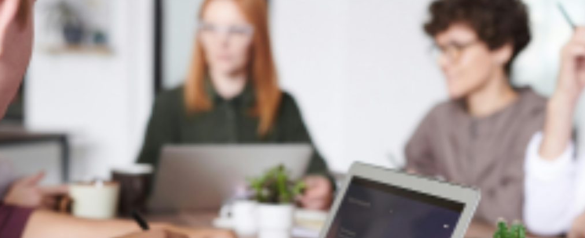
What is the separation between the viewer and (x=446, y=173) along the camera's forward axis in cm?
222

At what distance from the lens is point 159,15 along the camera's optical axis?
4906 millimetres

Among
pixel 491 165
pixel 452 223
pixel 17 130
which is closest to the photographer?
pixel 452 223

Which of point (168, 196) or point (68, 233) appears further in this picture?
point (168, 196)

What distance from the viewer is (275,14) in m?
5.15

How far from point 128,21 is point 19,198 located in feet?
11.0

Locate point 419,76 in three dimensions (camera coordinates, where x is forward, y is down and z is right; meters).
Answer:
(5.01, -0.34, 1.02)

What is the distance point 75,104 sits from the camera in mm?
4823

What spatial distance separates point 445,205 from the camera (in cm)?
75

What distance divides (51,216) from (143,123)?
3.70 m

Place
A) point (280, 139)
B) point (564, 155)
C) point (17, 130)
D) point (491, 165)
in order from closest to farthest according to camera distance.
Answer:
point (564, 155) → point (491, 165) → point (280, 139) → point (17, 130)

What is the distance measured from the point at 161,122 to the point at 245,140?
332 millimetres

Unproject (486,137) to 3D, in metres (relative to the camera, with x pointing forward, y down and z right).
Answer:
(2.16, 0.06, 0.67)

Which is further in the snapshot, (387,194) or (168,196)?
(168,196)

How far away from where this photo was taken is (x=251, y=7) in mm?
2457

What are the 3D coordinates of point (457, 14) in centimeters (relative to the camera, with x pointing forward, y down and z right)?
(226, -38, 60)

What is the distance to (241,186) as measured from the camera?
1.79 m

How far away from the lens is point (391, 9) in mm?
5084

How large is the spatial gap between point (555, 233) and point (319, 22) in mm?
3796

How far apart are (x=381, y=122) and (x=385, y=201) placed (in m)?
4.33

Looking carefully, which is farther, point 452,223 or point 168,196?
point 168,196

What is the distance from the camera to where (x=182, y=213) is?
5.83ft

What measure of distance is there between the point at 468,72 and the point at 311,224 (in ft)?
3.10
